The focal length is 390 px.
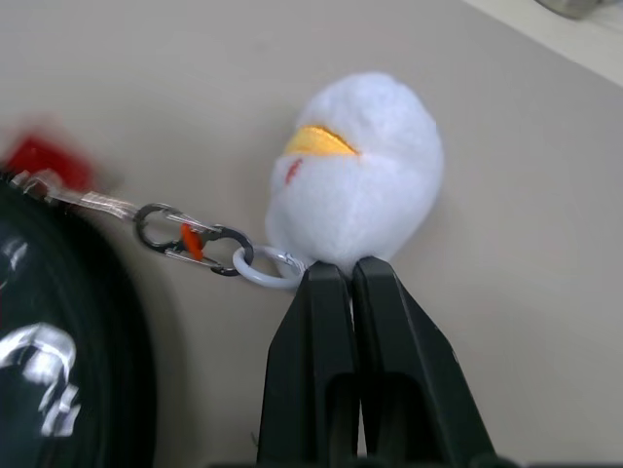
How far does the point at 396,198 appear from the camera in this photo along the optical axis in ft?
0.33

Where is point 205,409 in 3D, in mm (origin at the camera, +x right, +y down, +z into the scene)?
(-29, 50, 108)

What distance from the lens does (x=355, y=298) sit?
0.08 m

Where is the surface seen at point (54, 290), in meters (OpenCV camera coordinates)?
(-0.069, 0.015, 0.104)

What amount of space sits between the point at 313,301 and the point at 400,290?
0.059 ft

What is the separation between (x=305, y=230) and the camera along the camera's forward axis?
0.10 meters

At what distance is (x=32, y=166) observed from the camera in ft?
0.41

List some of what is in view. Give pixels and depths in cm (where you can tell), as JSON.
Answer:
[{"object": "clip chain", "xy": [184, 244]}, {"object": "white-yellow ball charm", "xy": [356, 175], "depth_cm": 9.6}]

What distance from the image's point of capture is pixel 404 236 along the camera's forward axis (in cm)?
10.6

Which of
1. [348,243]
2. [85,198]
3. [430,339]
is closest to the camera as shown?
[430,339]

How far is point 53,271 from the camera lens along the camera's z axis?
0.348 feet

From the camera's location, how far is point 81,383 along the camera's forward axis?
9.7cm

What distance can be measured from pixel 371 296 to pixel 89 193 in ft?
0.34

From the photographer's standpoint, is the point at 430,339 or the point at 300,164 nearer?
the point at 430,339

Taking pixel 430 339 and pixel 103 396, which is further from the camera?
pixel 103 396

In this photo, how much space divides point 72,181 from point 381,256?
102mm

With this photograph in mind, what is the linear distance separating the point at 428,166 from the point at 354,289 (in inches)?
1.90

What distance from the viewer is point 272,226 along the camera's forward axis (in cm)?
11.0
